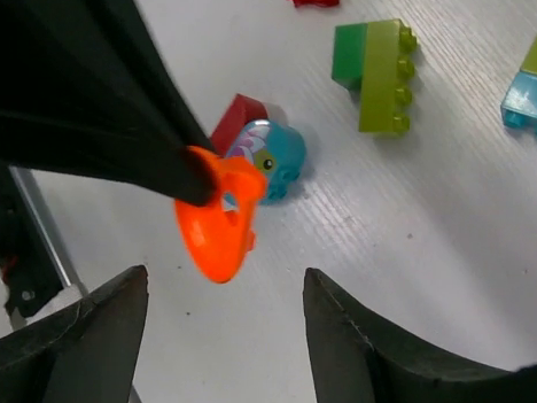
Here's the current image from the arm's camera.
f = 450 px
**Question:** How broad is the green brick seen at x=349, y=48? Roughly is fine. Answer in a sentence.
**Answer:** It measures about 2 centimeters.

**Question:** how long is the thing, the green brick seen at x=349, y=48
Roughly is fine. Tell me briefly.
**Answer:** About 4 centimeters.

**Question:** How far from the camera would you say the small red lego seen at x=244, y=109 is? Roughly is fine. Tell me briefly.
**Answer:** Around 30 centimeters.

